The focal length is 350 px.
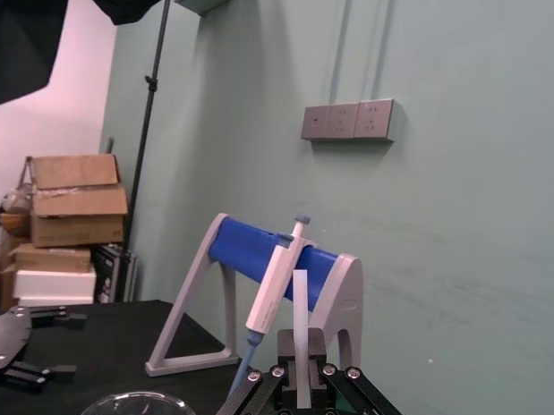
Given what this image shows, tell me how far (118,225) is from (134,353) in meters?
1.338

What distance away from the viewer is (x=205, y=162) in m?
1.384

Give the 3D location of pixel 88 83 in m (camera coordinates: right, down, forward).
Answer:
(-1.276, -0.838, 2.380)

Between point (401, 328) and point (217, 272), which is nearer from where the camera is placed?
point (401, 328)

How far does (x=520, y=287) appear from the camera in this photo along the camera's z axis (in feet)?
1.917

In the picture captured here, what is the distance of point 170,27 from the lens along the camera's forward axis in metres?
1.761

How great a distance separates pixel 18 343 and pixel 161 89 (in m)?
1.618

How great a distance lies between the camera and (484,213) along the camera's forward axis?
0.637 m

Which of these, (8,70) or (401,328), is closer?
(401,328)

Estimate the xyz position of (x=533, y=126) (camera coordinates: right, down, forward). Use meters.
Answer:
(0.440, -0.139, 0.597)

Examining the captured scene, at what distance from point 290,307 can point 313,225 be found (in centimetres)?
23.0

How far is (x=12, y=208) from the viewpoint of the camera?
187.0cm

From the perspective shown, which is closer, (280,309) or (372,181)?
(372,181)

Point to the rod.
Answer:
(299, 332)

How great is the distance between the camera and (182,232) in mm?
1465

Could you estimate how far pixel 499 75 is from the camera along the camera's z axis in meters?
0.644

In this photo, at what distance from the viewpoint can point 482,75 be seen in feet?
2.182

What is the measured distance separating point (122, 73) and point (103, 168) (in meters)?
0.842
